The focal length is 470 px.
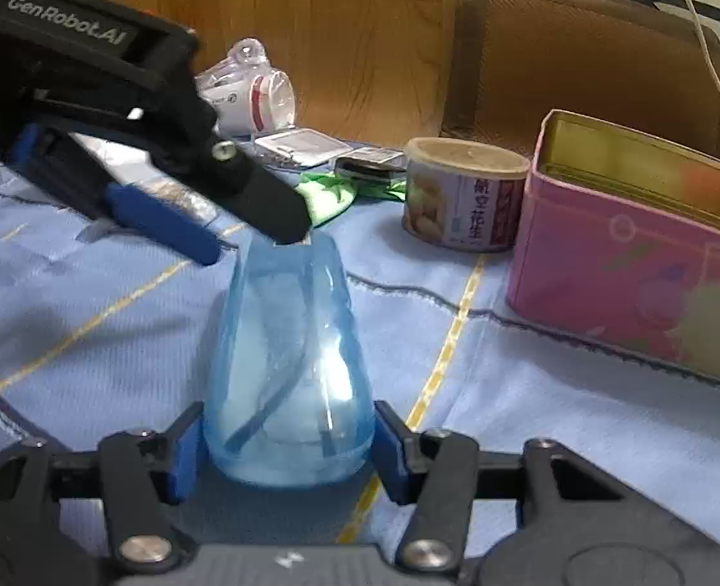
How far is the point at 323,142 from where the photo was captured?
473 mm

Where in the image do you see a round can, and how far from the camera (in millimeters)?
(466, 193), 273 millimeters

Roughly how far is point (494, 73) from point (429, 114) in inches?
4.00

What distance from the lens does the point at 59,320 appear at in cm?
20.1

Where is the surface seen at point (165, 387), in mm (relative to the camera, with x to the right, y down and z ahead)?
(-75, 37, 174)

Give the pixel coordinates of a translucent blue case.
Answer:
[293, 348]

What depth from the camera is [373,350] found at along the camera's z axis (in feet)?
0.65

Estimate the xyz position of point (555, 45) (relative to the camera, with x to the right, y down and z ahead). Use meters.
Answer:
(0.230, -0.276, 0.466)

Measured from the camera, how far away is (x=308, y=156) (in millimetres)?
429

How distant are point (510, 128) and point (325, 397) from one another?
482mm

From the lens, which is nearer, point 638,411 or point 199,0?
point 638,411

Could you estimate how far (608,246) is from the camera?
0.684 ft

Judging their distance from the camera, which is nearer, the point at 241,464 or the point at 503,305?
the point at 241,464

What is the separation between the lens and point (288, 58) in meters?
0.58

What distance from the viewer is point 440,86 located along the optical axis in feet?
1.81

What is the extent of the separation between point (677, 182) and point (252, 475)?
0.49 m

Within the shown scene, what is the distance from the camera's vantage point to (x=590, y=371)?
7.60 inches

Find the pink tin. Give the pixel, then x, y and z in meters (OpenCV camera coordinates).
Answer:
[620, 245], at (0.125, -0.022, 0.205)

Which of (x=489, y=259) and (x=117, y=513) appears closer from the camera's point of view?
(x=117, y=513)

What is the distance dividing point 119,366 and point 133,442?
0.363ft
